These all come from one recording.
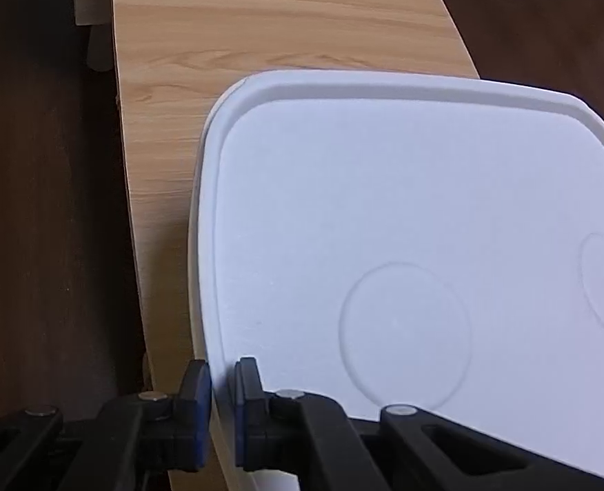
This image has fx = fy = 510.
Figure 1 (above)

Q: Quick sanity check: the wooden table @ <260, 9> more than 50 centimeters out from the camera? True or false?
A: False
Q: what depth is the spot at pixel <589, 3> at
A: 109.2 centimeters
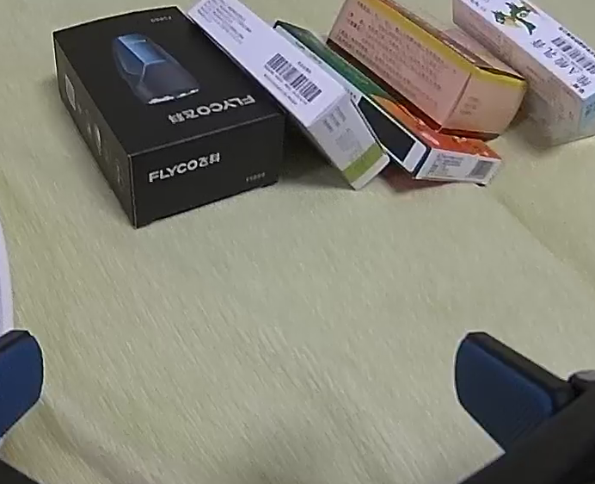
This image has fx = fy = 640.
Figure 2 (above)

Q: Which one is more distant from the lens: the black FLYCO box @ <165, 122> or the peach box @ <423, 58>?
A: The peach box
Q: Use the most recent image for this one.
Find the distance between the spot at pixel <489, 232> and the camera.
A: 33.7 centimeters
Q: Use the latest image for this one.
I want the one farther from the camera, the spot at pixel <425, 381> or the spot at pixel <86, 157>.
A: The spot at pixel <86, 157>
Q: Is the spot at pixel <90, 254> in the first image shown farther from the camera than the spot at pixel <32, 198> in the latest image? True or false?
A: True
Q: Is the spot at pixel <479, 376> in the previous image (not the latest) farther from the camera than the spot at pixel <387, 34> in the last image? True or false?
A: False
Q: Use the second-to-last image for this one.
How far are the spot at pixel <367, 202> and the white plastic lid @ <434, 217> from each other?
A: 3.1 centimeters
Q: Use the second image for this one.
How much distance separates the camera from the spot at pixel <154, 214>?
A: 29.0 centimeters
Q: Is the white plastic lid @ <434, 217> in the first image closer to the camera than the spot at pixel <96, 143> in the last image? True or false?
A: True
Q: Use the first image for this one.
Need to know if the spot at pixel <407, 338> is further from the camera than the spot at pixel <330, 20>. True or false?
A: False
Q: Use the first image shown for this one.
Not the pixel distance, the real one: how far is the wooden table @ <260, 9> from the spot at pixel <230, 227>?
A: 26.2 centimeters
